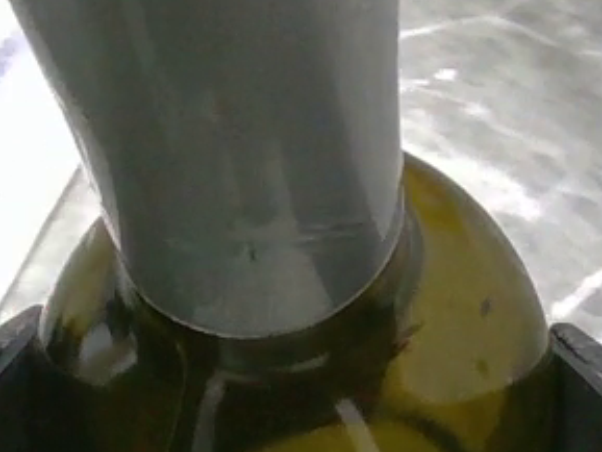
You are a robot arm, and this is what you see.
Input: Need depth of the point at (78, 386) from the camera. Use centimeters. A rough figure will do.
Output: 12
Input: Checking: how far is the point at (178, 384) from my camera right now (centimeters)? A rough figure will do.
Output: 11
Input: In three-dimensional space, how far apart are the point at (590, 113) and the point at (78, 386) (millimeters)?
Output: 287
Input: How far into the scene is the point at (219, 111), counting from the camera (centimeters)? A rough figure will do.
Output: 7
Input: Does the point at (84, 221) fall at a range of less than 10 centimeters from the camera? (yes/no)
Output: No
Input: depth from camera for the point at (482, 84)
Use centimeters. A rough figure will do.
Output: 36
